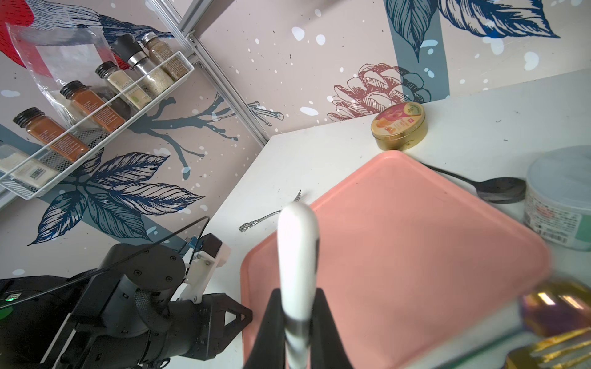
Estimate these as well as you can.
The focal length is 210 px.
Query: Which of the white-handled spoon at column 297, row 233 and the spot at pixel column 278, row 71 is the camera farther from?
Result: the spot at pixel column 278, row 71
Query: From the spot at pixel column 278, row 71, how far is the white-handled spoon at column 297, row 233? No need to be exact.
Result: 65 centimeters
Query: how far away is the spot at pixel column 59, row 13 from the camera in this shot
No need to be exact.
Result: 47 centimeters
